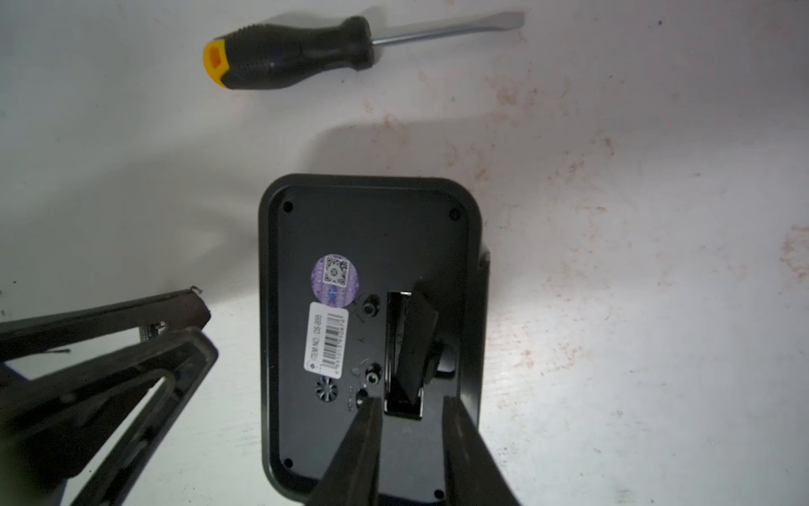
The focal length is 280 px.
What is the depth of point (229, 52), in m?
0.14
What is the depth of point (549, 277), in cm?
14.7
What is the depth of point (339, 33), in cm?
13.4
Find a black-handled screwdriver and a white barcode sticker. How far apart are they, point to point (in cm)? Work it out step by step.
Black-handled screwdriver: pixel (265, 57), depth ≈ 13.8 cm
White barcode sticker: pixel (327, 318), depth ≈ 13.1 cm
Difference in the image plane ≈ 12.2 cm
Depth difference = 13.8 − 13.1 = 0.7 cm
Distance = √(difference in the image plane² + depth difference²) = √(12.2² + 0.7²) = 12.2 cm
